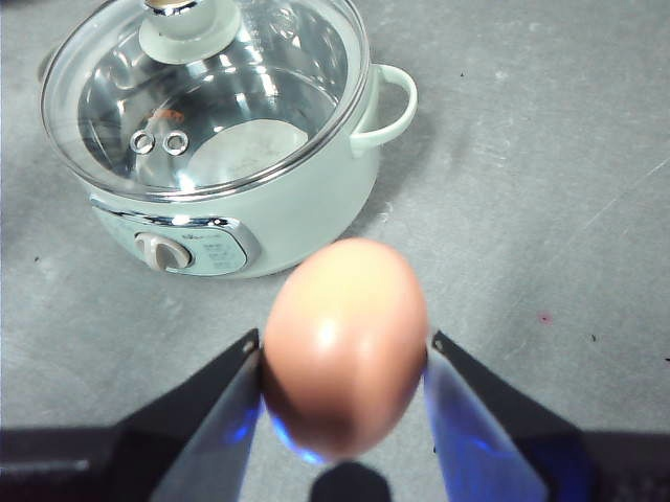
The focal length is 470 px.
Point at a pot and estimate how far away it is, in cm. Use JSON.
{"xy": [225, 136], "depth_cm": 46.5}
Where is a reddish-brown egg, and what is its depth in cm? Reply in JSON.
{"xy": [345, 344], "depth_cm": 10.4}
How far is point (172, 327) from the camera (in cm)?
40.0
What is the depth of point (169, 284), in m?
0.420
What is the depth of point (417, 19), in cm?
55.4
